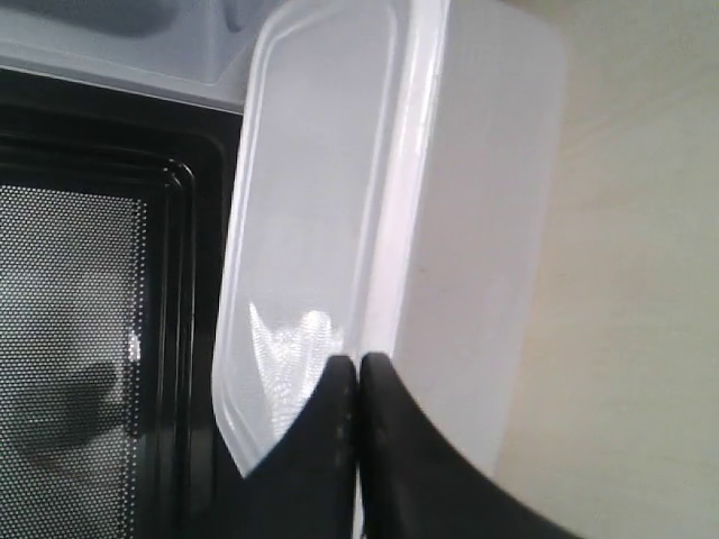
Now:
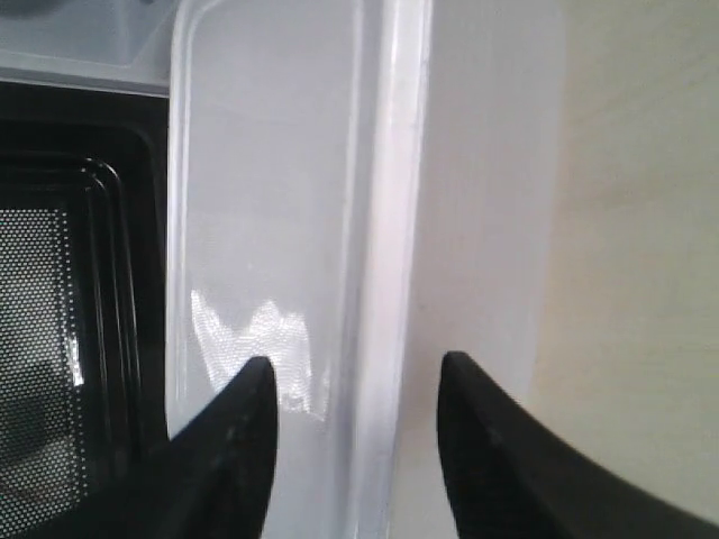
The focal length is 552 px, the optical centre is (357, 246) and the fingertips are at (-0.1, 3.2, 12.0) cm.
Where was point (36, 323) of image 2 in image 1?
[109, 313]
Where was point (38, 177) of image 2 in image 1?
[128, 171]
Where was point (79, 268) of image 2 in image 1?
[151, 262]
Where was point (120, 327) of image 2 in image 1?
[179, 320]
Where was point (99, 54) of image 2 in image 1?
[191, 73]
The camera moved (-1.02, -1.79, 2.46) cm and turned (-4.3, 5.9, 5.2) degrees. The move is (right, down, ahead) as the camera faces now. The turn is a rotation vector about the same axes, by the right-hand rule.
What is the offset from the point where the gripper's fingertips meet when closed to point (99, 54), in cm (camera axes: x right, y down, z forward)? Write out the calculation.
Same point in image 1: (191, 73)
Lens distortion: small
With the camera's turn undone = (191, 73) rotated by (4.3, -5.9, -5.2) degrees = (103, 38)
Parallax in y = 38 - 54 = -16 px
Pixels from centre = 38 - 246 = -208 px
Depth = (focal length * move down - pixels from centre * move ahead) / parallax = (552 * (-1.79) - (-208) * 2.46) / (-16) = (-988.08 - (-511.68)) / (-16) = -476.4 / (-16) = 29.8 cm
Right of the camera ≈ -13.7 cm
Down from the camera ≈ -10.2 cm
Offset = (right, down, depth) - fingertips = (-13.7, -10.2, 29.8) - (-0.1, 3.2, 12.0) = (-13.6, -13.4, 17.8) cm
If I closed now, would that point be between the fingertips? no
